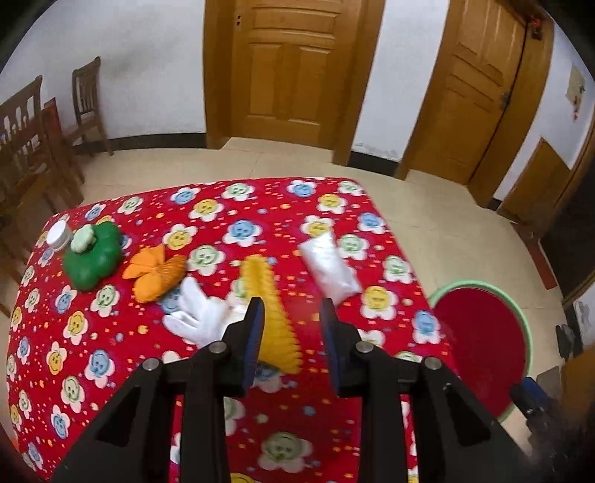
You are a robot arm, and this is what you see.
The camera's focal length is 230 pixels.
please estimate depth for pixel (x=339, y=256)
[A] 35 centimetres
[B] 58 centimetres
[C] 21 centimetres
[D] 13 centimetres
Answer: C
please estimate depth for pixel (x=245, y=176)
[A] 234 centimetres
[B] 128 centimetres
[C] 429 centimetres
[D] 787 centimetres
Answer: B
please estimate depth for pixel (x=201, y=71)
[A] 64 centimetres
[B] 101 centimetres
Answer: B
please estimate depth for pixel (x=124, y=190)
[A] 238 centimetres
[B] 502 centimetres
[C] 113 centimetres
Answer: C
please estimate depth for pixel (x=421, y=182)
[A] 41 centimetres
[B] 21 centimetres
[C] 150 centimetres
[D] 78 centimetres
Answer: C
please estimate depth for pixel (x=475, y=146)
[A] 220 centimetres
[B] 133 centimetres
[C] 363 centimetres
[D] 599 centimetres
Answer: B
